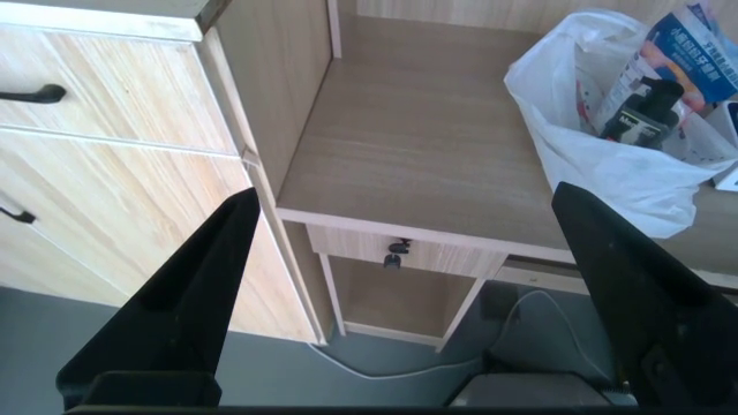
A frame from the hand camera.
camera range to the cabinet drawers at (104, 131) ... 0.397 m
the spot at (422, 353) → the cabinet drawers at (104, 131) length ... 0.917 m
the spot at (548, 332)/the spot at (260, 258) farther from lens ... the spot at (548, 332)
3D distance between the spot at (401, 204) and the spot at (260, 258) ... 0.248 m
